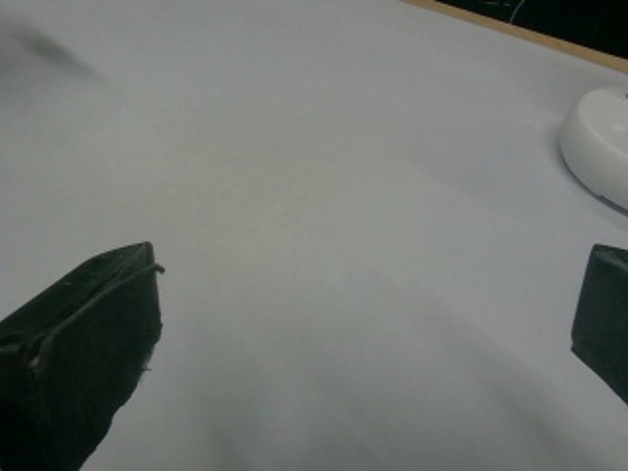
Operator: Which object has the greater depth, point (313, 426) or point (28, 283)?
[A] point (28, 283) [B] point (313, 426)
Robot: [A]
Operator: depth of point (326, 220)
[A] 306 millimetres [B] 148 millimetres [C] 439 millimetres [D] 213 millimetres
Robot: [D]
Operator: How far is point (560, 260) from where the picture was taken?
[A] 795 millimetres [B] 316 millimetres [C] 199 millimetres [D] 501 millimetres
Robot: [C]
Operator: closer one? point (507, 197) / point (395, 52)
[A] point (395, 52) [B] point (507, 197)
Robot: [B]
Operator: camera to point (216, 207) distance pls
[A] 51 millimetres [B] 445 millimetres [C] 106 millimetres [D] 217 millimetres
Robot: [D]
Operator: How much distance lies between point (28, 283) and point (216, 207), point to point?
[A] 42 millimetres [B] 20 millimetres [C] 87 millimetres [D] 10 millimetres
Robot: [C]
